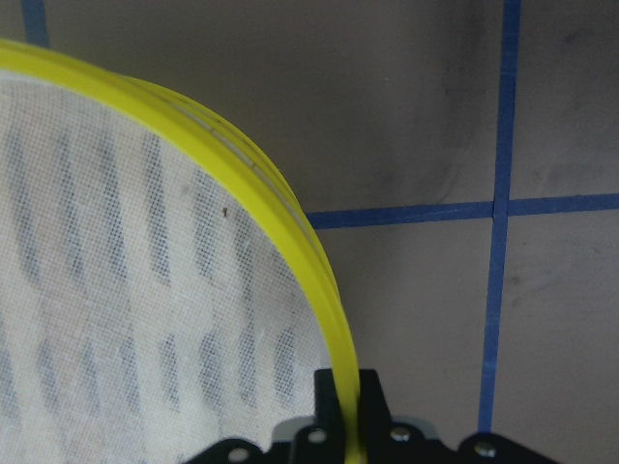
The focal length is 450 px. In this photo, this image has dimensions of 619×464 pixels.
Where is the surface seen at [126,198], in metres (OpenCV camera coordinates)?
(-0.060, -0.011, 0.147)

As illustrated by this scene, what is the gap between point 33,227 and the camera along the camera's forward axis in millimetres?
147

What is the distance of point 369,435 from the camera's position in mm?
117

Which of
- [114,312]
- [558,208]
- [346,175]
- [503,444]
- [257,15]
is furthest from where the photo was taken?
[558,208]

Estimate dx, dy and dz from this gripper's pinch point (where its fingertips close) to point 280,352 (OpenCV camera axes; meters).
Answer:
(-0.023, -0.014, 0.002)

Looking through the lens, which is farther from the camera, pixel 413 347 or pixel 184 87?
pixel 413 347

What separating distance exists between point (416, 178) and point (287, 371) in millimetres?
140

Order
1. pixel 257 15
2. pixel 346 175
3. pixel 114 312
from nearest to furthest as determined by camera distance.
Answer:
pixel 114 312
pixel 257 15
pixel 346 175

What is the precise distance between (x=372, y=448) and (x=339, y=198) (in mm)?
157

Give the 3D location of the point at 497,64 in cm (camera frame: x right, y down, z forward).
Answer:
(10.2, -9.2, 24.6)

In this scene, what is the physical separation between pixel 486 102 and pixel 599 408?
0.758ft

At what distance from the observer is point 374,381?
147 mm

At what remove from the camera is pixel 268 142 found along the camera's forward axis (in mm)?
238

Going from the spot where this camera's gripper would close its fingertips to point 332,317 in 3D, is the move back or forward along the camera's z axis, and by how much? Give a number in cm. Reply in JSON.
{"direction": "back", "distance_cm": 3.3}

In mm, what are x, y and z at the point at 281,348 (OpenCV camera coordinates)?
(-11, 42, 161)

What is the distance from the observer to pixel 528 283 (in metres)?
0.281

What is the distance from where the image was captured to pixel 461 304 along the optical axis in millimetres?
278

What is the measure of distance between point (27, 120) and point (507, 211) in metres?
0.242

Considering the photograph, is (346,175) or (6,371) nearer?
(6,371)

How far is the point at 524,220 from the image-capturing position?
10.64 inches

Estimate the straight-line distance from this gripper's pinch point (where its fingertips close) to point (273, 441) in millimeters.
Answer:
45

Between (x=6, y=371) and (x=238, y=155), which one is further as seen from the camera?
(x=6, y=371)

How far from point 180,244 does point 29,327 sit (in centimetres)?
6.1

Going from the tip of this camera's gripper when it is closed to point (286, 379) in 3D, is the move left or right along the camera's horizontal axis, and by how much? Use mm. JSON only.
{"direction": "left", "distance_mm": 21}

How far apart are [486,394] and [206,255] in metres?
0.231

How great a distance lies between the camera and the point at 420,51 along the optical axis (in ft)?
0.782

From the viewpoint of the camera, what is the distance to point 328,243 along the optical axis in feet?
0.838
